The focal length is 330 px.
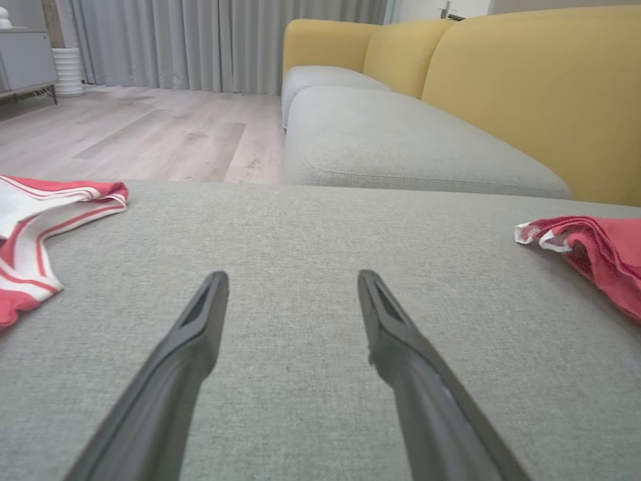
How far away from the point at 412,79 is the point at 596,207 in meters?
1.387

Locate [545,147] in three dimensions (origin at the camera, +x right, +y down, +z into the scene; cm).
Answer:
(54.0, -22.4, 83.1)

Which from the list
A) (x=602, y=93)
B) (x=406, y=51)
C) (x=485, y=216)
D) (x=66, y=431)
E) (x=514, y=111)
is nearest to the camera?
(x=66, y=431)

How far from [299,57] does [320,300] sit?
111.26 inches

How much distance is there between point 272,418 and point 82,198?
25.2cm

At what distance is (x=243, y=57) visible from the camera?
3.238 m

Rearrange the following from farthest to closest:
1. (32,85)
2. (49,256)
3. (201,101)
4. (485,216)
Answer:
(201,101) > (32,85) > (485,216) > (49,256)

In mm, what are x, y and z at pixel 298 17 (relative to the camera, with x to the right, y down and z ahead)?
(-210, -2128, 3148)

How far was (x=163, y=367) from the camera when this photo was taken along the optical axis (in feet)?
0.209

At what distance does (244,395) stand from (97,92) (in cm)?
357.4

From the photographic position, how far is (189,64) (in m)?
3.191

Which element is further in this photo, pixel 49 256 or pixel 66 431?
pixel 49 256

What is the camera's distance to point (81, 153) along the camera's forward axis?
1.467m

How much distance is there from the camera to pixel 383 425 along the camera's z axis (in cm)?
15.4

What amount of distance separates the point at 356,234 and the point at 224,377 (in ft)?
0.578

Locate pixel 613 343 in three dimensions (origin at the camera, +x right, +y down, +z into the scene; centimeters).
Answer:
(18.8, 6.6, 21.6)

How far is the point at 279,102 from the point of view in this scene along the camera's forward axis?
10.055ft

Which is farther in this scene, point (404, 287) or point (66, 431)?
point (404, 287)

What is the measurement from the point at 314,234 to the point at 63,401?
209mm

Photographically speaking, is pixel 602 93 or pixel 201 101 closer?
pixel 602 93

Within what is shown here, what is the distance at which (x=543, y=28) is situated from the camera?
2.931 ft

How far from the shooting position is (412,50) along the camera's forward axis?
5.517 ft

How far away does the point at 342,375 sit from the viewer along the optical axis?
173mm
